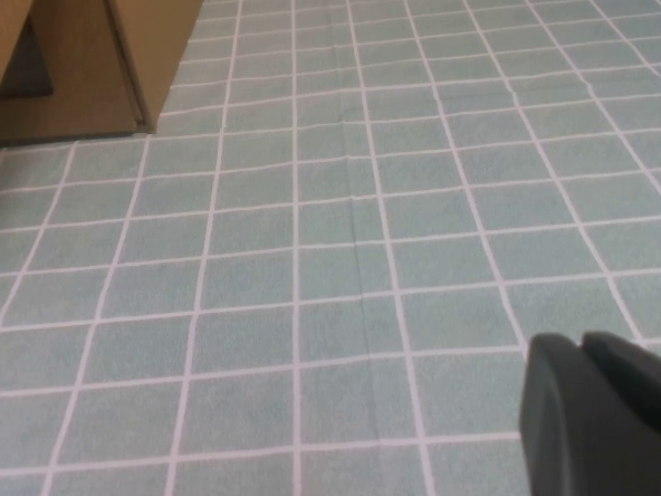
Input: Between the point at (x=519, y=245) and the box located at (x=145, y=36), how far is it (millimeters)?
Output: It's about 285 mm.
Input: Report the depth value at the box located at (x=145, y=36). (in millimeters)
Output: The camera is 457 mm from the box located at (x=145, y=36).
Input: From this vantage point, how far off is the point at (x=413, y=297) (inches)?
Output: About 12.5 in from the camera.
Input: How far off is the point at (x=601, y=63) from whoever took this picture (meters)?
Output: Roughly 0.484 m.
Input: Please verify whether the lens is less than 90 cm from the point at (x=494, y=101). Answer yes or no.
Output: Yes
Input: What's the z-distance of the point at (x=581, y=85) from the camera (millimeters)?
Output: The camera is 462 mm from the point at (x=581, y=85).
